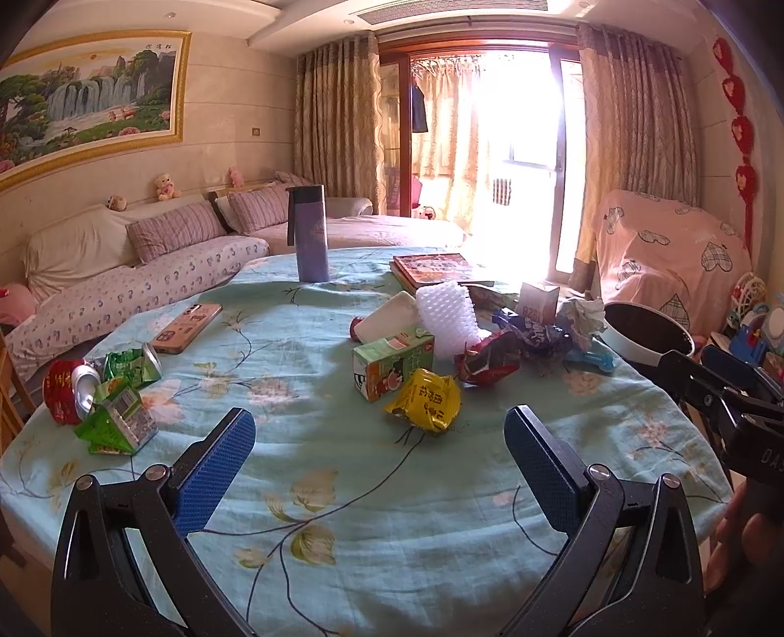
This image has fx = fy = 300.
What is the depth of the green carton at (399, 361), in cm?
31.8
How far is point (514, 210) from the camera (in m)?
3.243
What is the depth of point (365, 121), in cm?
223.9
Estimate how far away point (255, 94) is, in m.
2.098
